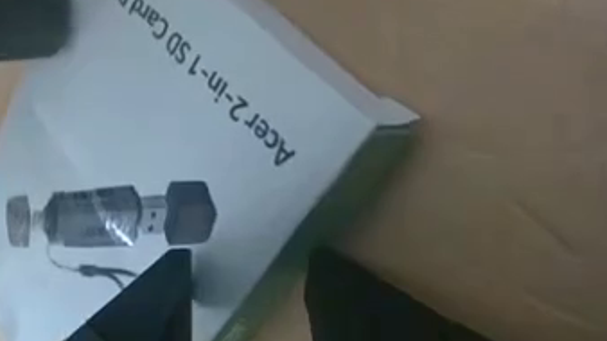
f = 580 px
Which lies at the greater depth: point (388,322) or point (403,218)?

point (403,218)

farther from camera: point (245,289) or point (54,108)?

point (54,108)

Which lies at a shorter distance from the camera: point (128,266) or point (471,153)?

point (471,153)

Any idea how far point (128,266) is from point (245,289), in cm? A rough figure will do.

3

How far away does point (543,104) sit from the point where this was shot, in cm? A rough figure will do.

9

What distance separates point (403,218) from point (543,104), in cm? A rough figure will do.

3

